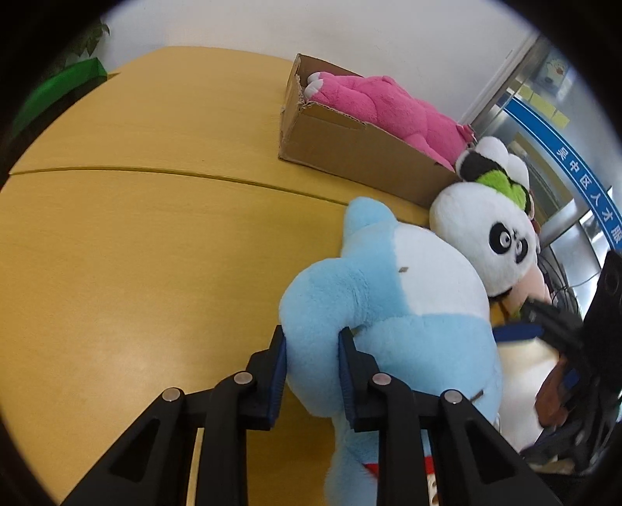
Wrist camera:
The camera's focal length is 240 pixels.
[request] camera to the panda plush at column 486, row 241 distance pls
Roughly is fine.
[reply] 19 cm
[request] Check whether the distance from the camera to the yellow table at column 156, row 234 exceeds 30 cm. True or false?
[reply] false
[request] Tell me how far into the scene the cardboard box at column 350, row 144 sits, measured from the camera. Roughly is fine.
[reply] 21 cm
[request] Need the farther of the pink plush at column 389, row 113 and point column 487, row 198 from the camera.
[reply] the pink plush at column 389, row 113
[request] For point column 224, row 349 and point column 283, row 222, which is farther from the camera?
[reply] point column 283, row 222
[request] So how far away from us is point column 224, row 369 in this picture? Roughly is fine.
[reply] 12 cm
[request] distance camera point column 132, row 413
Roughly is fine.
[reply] 9 cm
